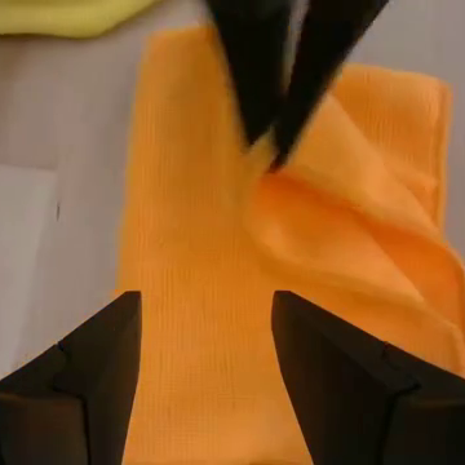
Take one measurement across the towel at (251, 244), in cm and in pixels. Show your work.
Actual span: about 14.2 cm
Edges: (118, 251), (444, 236)
Apparent span = sqrt((444 - 118)^2 + (251 - 236)^2) = 326 px
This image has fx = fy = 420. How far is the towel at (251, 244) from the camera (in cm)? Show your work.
Depth = focal length * actual span / apparent span = 420 * 14.2 / 326 = 18.3 cm
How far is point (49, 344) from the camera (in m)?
0.193
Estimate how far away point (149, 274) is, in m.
0.182
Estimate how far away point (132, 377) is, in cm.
9.0
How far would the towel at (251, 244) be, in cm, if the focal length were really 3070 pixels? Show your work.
Depth = focal length * actual span / apparent span = 3070 * 14.2 / 326 = 133.7 cm
